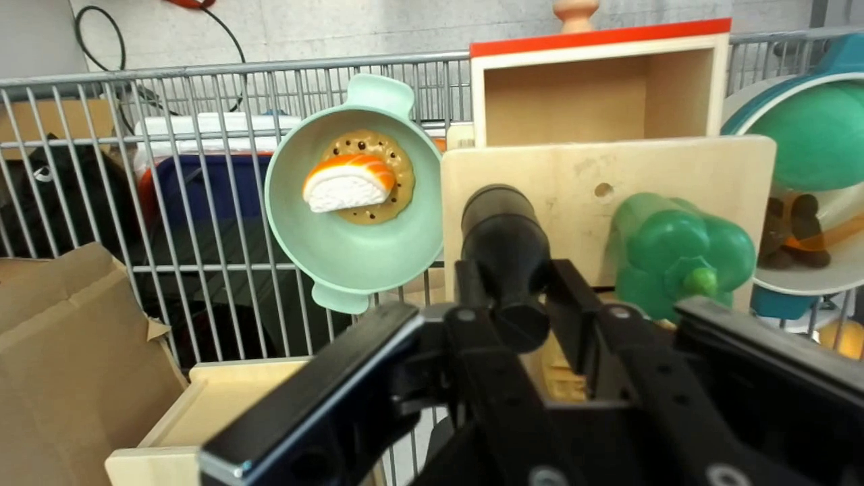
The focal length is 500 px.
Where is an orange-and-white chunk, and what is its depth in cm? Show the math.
Pixel: (352, 179)
Opposite edges: (303, 188), (393, 174)
Apparent size = √((393 - 303)² + (188 - 174)²) = 91 px
True size ≈ 5.7 cm
Depth = focal length × true size / apparent size = 500 × 5.7 / 91 = 31.3 cm
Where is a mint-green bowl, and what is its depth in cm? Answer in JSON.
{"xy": [361, 260], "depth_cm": 34.4}
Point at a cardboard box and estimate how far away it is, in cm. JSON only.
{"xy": [91, 380], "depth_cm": 35.2}
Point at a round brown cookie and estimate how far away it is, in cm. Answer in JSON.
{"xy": [370, 142], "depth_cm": 32.6}
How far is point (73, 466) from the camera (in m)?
0.33
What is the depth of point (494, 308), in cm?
14.9
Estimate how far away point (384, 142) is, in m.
0.33
